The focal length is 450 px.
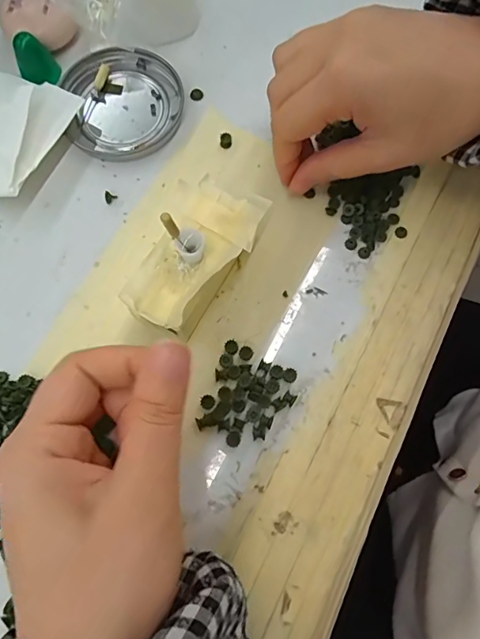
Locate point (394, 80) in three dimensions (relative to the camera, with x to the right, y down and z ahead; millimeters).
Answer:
(68, -105, 195)

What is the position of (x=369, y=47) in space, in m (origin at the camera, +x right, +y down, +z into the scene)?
(0.057, -0.119, 0.194)

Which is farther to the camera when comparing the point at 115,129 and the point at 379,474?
the point at 115,129

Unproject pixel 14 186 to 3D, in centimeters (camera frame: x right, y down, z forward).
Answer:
(-12.7, -7.5, 25.0)

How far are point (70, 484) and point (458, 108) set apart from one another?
0.22m

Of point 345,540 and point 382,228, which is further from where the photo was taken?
point 382,228

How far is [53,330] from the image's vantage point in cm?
25.3

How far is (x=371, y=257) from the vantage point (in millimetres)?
265

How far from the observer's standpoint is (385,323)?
0.26 meters

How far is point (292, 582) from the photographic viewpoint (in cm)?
22.1

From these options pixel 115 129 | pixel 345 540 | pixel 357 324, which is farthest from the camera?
pixel 115 129

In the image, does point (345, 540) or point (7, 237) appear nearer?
point (345, 540)

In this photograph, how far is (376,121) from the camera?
8.26 inches

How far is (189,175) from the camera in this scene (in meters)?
0.28

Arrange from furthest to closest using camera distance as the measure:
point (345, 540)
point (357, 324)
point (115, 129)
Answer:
point (115, 129)
point (357, 324)
point (345, 540)

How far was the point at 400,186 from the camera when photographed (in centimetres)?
27.3

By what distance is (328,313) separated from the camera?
257 millimetres

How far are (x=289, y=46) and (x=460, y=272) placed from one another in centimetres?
15.9

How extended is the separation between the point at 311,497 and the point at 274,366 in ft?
0.23

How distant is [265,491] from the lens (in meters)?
0.23

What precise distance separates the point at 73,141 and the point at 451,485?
1.094ft

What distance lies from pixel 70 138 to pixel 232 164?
10.2 cm

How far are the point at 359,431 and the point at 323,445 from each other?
0.069 ft
